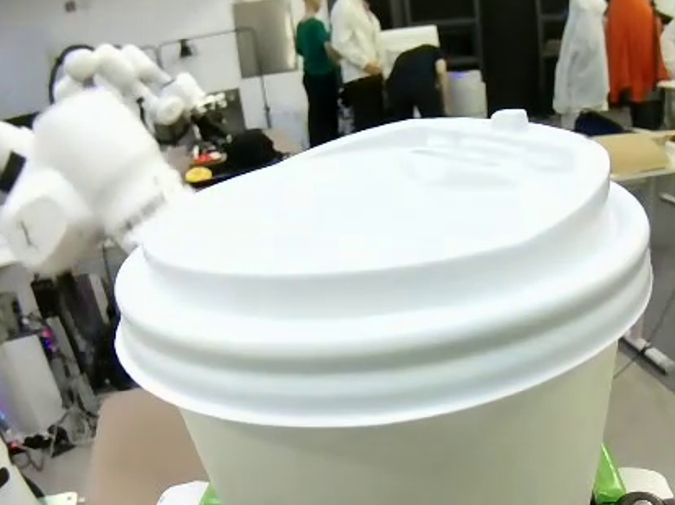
please estimate depth for the surface at (82, 404)
No need to be exact. Write numbers in words. Answer: Two hundred twenty centimetres
Find the distance between the surface at (175, 98) and the camera. No need to be exact. Write numbers in words. Answer: Two hundred seventeen centimetres
Tell me how far into the scene the surface at (553, 18) sits, measured from the camera. No need to be exact. Write numbers in words. Answer: Six hundred thirty-three centimetres
